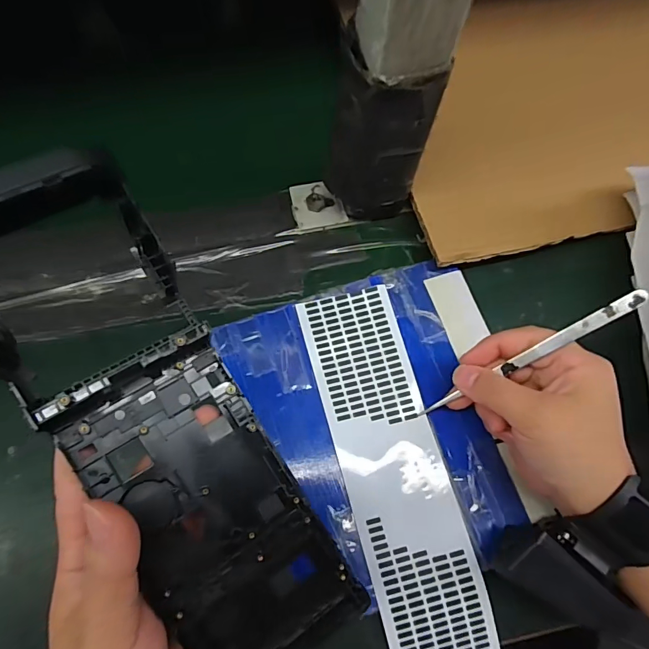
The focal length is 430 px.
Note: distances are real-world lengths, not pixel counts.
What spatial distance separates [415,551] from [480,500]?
0.175ft

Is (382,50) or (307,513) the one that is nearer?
(307,513)

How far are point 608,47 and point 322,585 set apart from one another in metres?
0.56

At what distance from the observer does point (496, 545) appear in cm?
25.4

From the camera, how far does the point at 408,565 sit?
0.804 ft

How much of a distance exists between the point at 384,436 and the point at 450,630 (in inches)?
4.75

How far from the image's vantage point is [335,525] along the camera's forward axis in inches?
9.95

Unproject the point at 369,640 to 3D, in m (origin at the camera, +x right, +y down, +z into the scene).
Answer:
(0.027, 0.187, 0.230)

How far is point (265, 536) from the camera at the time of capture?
0.581 feet

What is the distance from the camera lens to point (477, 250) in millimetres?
330

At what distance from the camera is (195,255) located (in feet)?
1.08

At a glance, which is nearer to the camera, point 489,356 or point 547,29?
point 489,356

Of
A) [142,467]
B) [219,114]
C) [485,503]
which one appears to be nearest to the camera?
[142,467]

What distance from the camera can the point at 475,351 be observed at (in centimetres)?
26.6

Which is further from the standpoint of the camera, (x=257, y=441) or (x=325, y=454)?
(x=325, y=454)

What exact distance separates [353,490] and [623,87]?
47.4 centimetres

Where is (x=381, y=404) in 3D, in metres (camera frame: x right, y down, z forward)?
(0.038, 0.055, 0.283)

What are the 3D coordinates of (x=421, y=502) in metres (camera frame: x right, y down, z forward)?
(0.061, 0.113, 0.259)

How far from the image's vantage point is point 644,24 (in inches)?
18.49

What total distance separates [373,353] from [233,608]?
178mm

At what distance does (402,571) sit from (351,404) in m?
0.11

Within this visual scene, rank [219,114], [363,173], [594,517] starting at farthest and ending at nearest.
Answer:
[219,114]
[363,173]
[594,517]

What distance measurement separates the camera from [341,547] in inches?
9.74
